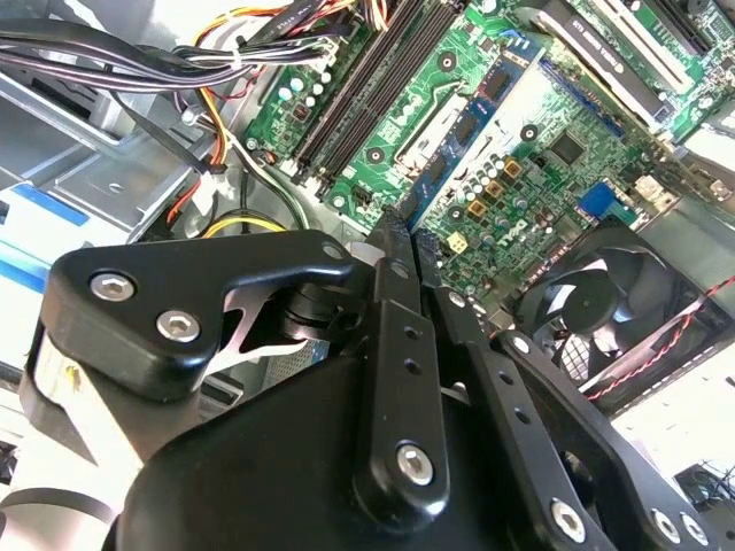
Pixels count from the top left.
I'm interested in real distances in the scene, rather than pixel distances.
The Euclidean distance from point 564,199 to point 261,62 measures 23 cm.
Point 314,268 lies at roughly 11 cm from the camera.
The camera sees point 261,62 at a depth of 23 cm.
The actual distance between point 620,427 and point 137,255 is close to 25 cm.
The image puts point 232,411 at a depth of 7 cm.
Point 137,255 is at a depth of 8 cm.
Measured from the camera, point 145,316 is 7 cm away.
